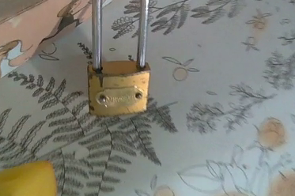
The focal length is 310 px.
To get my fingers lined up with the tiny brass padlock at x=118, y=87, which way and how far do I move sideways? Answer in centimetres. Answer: 2.7 cm left
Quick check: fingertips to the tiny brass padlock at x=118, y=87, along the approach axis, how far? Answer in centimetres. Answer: 5.8 cm
